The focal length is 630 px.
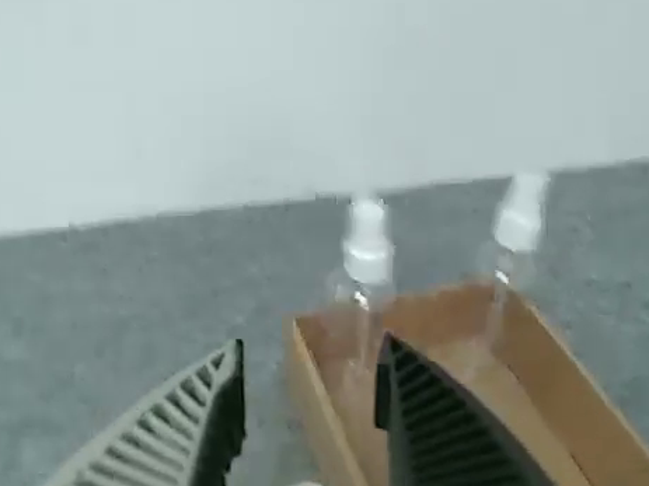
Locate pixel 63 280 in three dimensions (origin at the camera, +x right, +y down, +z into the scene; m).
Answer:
(-0.182, 0.026, 0.439)

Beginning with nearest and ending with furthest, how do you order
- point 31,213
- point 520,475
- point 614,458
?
point 520,475 < point 614,458 < point 31,213

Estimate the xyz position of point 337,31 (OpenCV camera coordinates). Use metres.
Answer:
(0.009, -0.153, 0.461)

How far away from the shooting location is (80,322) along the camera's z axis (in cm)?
41.2

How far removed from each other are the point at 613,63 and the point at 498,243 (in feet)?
0.993

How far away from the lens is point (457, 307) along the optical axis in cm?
41.7

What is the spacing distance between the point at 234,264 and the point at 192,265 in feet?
0.101

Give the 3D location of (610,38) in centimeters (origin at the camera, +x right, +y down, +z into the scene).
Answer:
(24.3, -17.4, 54.8)

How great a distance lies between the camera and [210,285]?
45.0cm

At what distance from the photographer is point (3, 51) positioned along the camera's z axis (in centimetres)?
39.5

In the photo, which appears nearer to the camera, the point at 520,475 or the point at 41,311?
the point at 520,475

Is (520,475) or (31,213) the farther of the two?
(31,213)

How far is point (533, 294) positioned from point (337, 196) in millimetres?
180

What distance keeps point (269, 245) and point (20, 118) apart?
194 mm

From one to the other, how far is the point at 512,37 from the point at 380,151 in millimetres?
138

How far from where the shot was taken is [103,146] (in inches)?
17.91

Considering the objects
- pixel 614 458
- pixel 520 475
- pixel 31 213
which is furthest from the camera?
pixel 31 213

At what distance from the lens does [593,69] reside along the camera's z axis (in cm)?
56.3

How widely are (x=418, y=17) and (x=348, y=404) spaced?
28.7 cm

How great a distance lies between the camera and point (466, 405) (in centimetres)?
10.5

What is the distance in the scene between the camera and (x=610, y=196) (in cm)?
58.6

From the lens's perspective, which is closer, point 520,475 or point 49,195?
point 520,475

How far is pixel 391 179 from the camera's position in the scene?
566 millimetres
